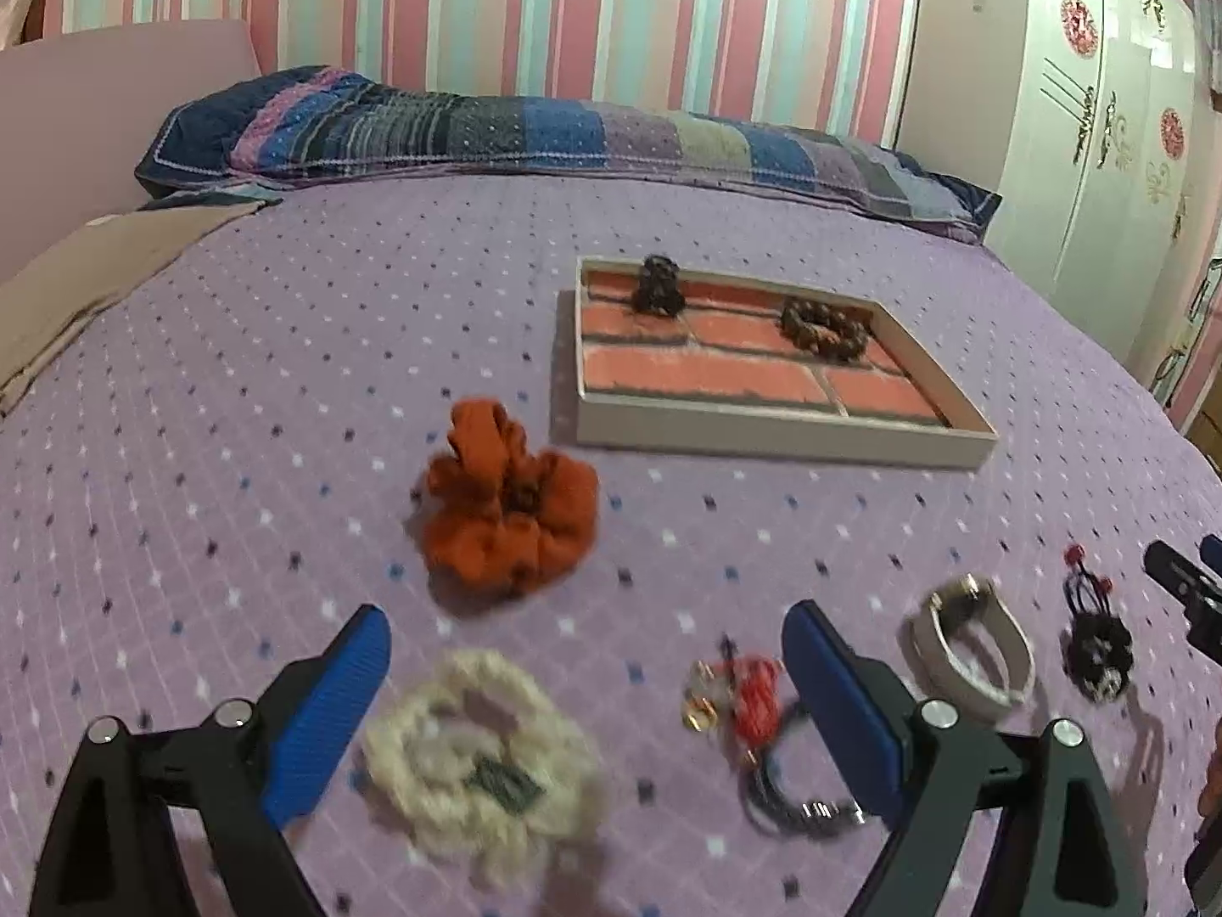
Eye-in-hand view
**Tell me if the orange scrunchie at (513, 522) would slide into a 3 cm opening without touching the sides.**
no

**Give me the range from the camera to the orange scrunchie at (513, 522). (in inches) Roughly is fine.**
9 in

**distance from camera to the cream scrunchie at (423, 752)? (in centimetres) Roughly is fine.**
16 cm

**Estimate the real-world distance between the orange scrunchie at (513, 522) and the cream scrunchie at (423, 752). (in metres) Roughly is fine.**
0.10 m

